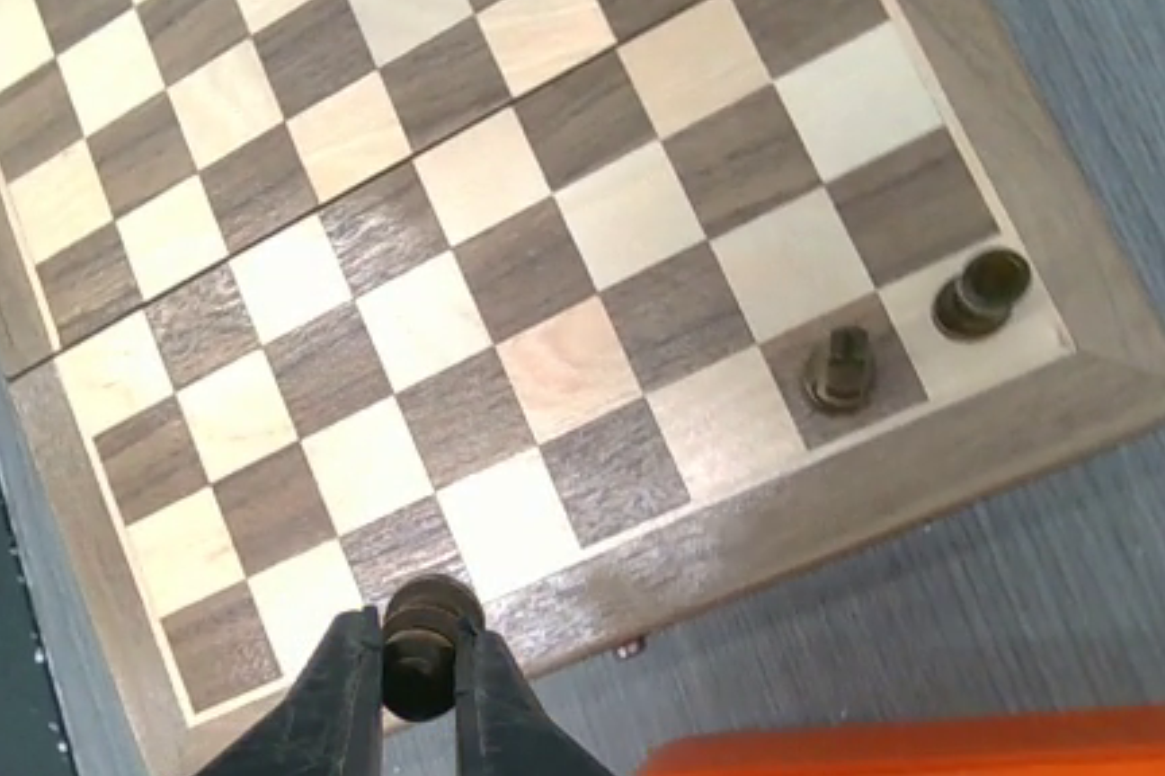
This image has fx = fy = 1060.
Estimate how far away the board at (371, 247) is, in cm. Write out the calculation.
True size: about 28.6 cm
Edges: (11, 380), (990, 19)
Size in pixels = sqrt((990 - 11)^2 + (380 - 19)^2) = 1043 px
Depth = focal length * true size / size in pixels = 1060 * 28.6 / 1043 = 29.1 cm
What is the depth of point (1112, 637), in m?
0.26
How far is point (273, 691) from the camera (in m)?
0.30
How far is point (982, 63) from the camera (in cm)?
25.0
